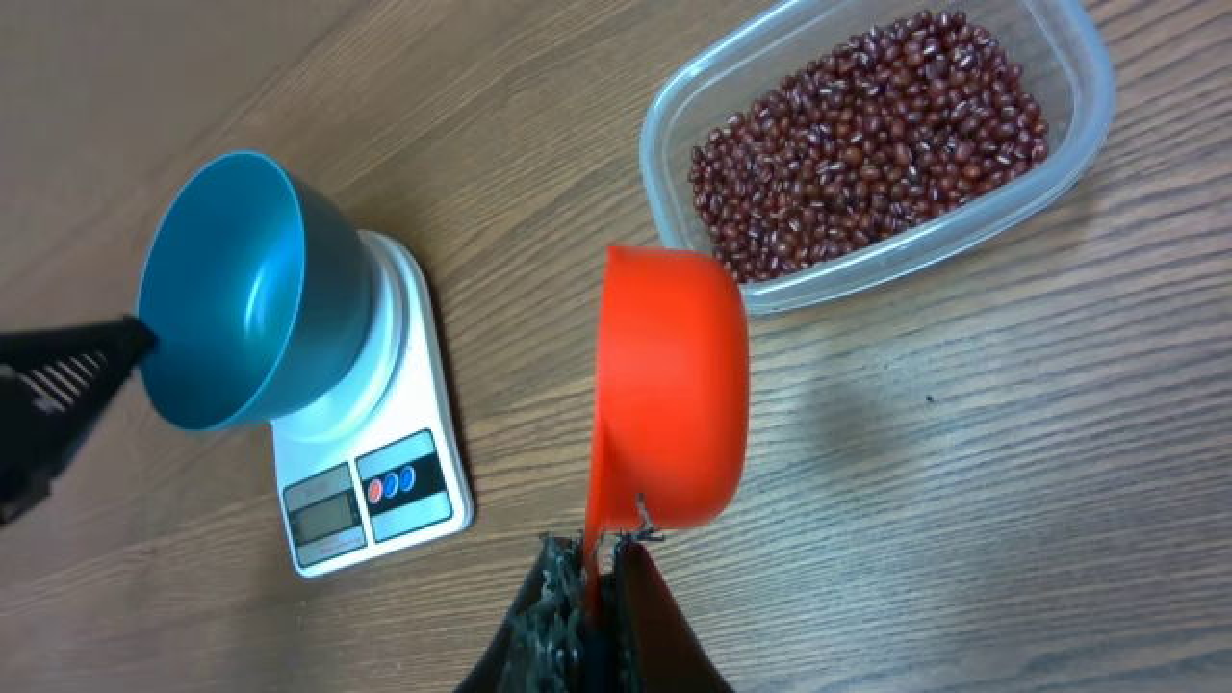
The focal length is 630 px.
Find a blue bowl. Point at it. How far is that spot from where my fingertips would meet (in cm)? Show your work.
Where the fingertips would meet: at (609, 573), depth ≈ 9.5 cm
Blue bowl: at (255, 301), depth ≈ 42.5 cm
Forward = object depth − fingertip depth = 42.5 − 9.5 = 33.0 cm
Right of the fingertips ≈ -24.3 cm
Down from the fingertips ≈ -6.4 cm
Total distance = √(forward² + right² + down²) = √(33.0² + (-24.3)² + (-6.4)²) = 41.5 cm
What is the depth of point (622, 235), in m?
0.356
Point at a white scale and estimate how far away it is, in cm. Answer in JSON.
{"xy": [374, 493], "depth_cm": 39.0}
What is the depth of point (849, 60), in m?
0.259
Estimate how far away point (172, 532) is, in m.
0.522
